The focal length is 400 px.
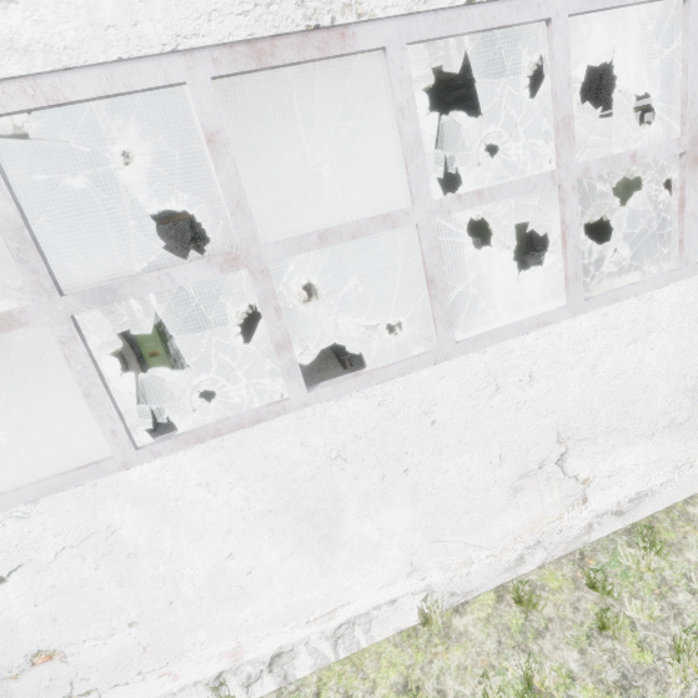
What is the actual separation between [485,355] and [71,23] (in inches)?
139

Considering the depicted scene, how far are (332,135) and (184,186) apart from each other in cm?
727

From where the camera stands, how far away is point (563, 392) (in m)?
3.77

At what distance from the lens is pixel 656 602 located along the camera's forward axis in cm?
357

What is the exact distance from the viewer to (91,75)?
90.7 inches

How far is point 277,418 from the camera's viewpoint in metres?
3.17

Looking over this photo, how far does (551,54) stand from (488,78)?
13.6m

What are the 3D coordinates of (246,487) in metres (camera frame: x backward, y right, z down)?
(-3.29, -0.81, 1.10)

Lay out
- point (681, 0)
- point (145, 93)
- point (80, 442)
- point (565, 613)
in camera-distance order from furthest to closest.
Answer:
point (80, 442) > point (565, 613) > point (681, 0) > point (145, 93)

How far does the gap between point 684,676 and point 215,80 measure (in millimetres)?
5603

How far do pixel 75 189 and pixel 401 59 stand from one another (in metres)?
18.2

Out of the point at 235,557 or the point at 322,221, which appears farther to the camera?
the point at 322,221

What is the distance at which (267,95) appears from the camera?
9794 millimetres

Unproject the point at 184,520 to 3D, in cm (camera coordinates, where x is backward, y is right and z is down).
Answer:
(-324, -129, 133)

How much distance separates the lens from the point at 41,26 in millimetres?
2164

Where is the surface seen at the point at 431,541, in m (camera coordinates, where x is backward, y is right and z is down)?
(-3.92, 0.80, 1.85)

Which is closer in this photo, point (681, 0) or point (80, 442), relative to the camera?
point (681, 0)

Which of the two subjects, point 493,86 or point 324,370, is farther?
point 493,86

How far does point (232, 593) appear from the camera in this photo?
3.55 metres

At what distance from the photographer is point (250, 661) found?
3.82 meters

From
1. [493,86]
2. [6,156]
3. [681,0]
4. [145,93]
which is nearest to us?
[145,93]

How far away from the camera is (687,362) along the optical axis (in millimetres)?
4043

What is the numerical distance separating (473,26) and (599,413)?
11.7 feet
